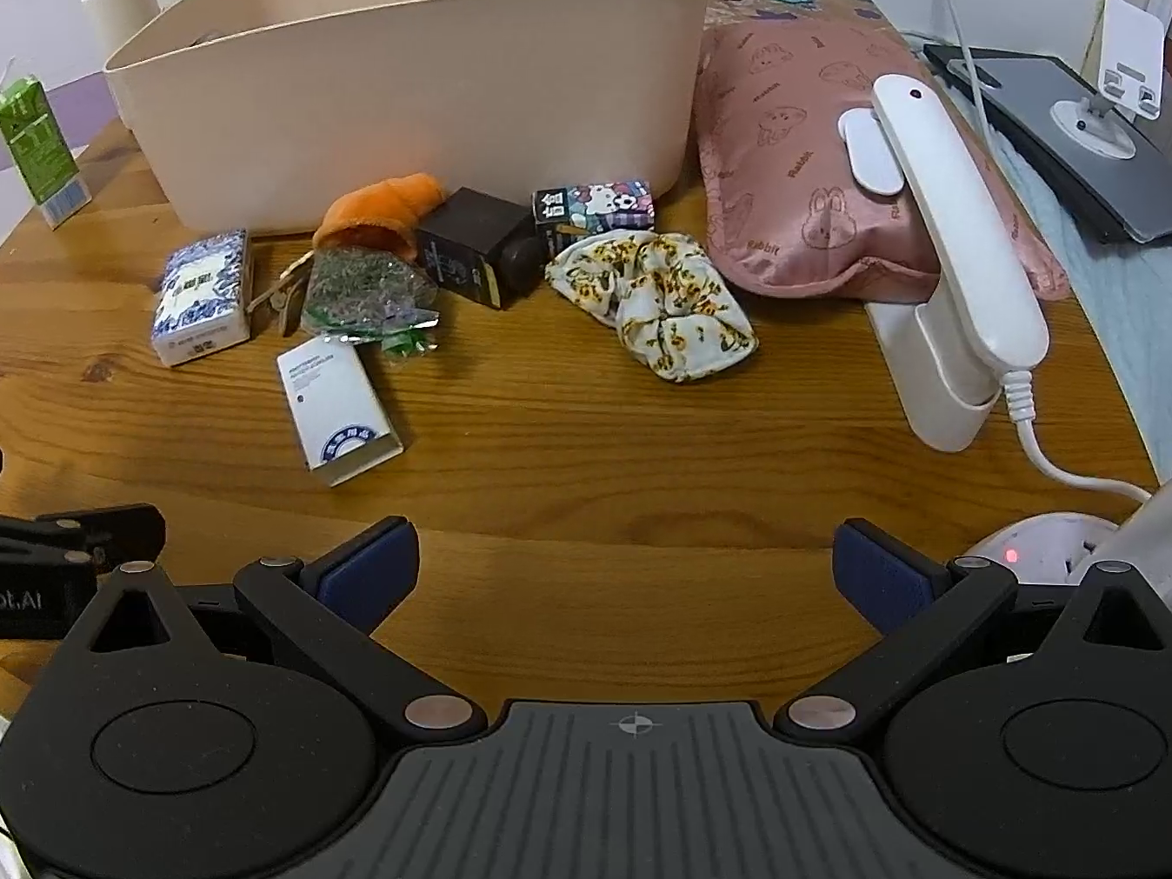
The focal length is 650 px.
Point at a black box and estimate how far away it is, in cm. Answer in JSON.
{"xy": [481, 247], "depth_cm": 24.6}
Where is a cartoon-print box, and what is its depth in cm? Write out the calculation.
Position in the image: (568, 216)
Opposite edges: (537, 226), (652, 197)
Span in the image = sqrt((652 - 537)^2 + (226 - 197)^2) = 119 px
Real span ≈ 5.2 cm
Distance from the camera = focal length * real span / span in the image = 650 * 5.2 / 119 = 28.4 cm
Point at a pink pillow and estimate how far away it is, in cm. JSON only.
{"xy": [790, 223], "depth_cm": 23.7}
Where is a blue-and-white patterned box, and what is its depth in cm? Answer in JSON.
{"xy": [201, 314], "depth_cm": 23.7}
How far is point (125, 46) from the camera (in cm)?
22.7
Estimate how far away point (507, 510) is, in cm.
21.0
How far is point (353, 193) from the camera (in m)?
0.25
